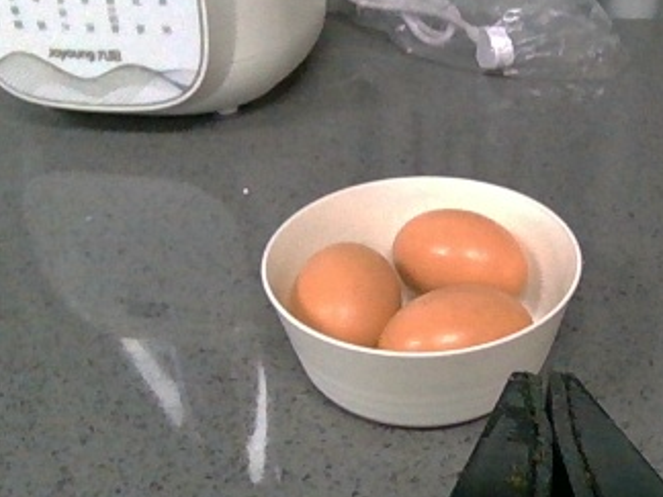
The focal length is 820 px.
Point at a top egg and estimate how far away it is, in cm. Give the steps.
Pixel: (443, 248)
Edges: (393, 248), (524, 254)
Size in pixels = √((524 − 393)² + (254 − 248)²) = 131 px
Physical size ≈ 5.3 cm
Depth = focal length × physical size ÷ size in pixels = 820 × 5.3 ÷ 131 = 33.2 cm
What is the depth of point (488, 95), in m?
0.565
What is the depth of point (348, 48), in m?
0.643
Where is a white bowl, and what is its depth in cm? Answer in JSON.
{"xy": [393, 387], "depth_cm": 26.9}
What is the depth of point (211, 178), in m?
0.457
